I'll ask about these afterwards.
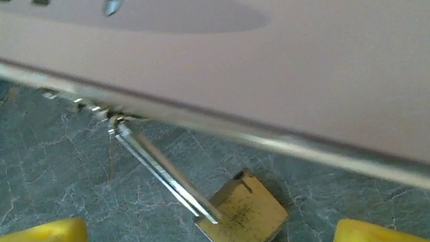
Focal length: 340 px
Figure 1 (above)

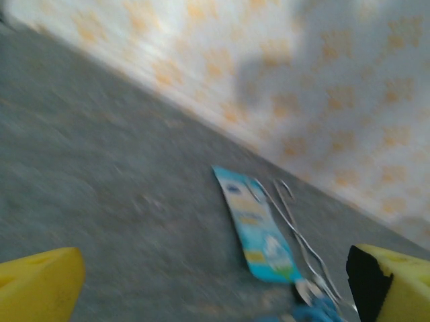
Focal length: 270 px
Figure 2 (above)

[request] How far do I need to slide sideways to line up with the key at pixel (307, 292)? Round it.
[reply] right by 0.11 m
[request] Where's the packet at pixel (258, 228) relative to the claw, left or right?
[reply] right
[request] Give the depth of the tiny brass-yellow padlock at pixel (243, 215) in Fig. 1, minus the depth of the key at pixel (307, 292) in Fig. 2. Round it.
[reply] -0.19 m
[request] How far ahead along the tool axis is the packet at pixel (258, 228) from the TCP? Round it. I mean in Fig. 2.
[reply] 0.20 m
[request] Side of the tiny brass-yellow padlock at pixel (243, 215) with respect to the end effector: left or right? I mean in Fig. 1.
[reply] right
